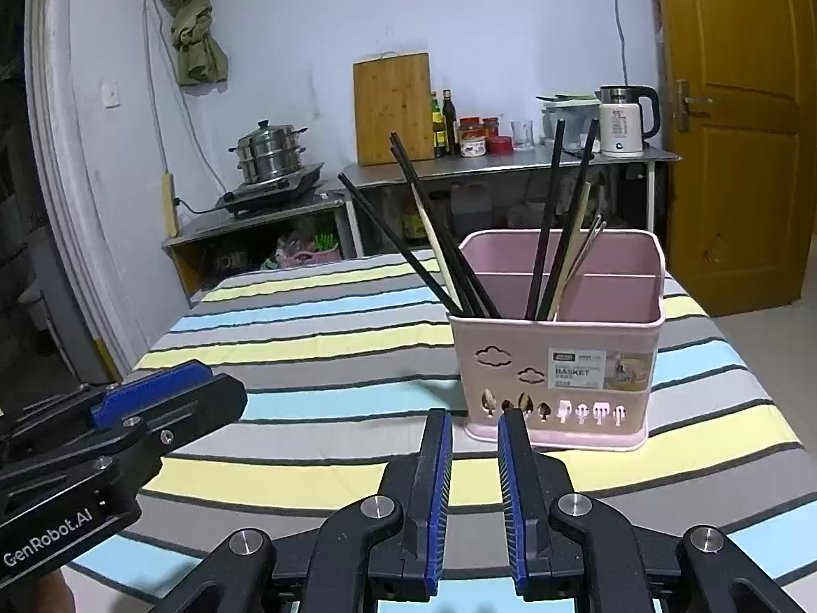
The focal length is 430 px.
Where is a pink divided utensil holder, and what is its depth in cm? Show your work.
Location: (576, 374)
Opposite edges: (453, 334), (658, 341)
Size in pixels = √((658 - 453)² + (341 - 334)²) = 205 px
Real size ≈ 13.7 cm
Distance from the camera = focal length × real size / size in pixels = 430 × 13.7 / 205 = 28.7 cm
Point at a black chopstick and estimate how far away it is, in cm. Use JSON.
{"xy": [440, 289], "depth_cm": 30.1}
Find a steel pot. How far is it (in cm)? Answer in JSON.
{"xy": [270, 149], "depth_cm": 132.6}
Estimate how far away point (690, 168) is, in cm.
135.8
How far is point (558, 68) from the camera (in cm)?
150.8
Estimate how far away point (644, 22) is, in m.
1.40
